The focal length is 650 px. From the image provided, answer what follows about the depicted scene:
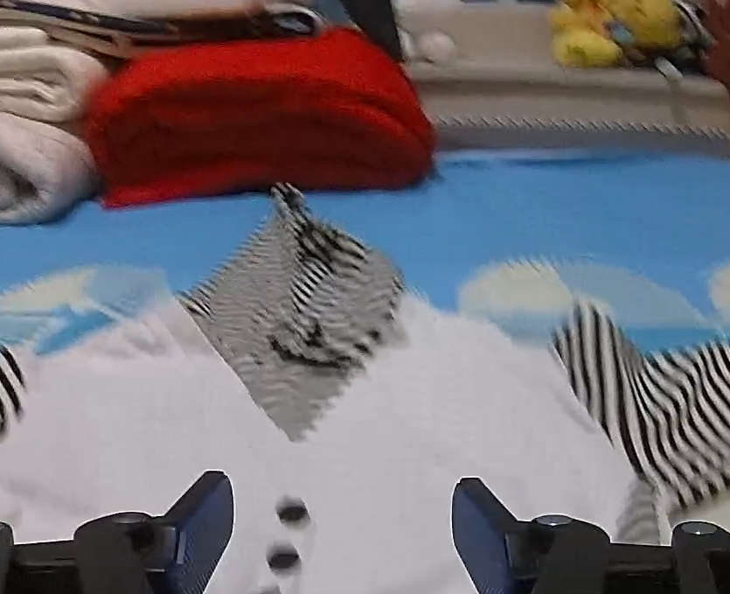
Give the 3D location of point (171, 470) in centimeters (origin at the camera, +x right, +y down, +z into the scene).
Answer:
(-14.0, 12.5, 44.9)

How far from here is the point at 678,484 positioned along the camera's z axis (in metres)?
0.415

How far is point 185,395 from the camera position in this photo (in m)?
0.539

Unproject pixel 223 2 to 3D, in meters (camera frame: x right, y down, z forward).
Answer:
(-0.233, -0.497, 1.004)

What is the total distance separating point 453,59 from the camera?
4.825 ft

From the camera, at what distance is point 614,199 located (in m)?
0.987

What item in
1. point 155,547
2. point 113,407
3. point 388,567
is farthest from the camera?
point 113,407

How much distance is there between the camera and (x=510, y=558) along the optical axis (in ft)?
0.290

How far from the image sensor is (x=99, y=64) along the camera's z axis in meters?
1.053

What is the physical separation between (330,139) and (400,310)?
1.564ft

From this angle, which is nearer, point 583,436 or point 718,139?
point 583,436

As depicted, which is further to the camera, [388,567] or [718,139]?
[718,139]

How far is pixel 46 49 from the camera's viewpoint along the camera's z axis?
1.005m

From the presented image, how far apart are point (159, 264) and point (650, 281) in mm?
618

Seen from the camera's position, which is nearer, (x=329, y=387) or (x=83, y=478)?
(x=83, y=478)

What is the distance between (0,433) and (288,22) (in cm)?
83.1

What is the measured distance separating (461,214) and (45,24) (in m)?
0.810

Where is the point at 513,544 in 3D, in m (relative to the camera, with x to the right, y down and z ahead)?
(0.022, 0.036, 0.091)

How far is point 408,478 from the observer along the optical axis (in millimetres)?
431

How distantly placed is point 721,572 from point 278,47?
41.89 inches

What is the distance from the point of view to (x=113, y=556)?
0.079 m

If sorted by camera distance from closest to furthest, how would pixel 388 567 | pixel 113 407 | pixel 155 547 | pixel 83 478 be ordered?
1. pixel 155 547
2. pixel 388 567
3. pixel 83 478
4. pixel 113 407

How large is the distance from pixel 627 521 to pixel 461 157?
90.5 cm
